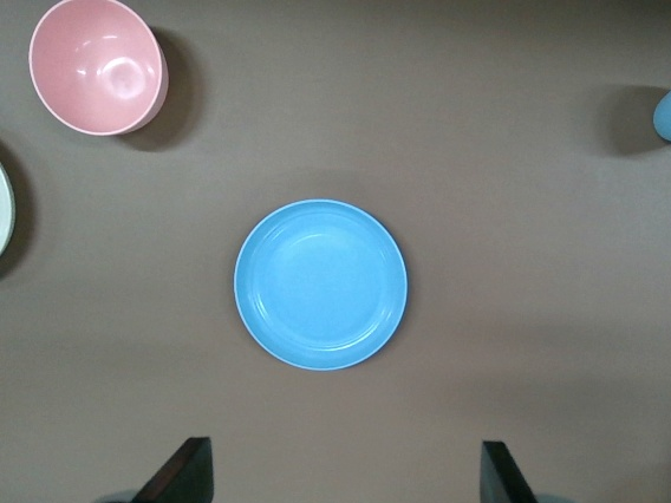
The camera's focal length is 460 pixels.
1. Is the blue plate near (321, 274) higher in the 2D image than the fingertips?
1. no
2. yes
2
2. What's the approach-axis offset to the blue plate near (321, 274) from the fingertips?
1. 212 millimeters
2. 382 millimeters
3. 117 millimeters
2
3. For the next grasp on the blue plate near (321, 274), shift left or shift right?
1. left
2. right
1
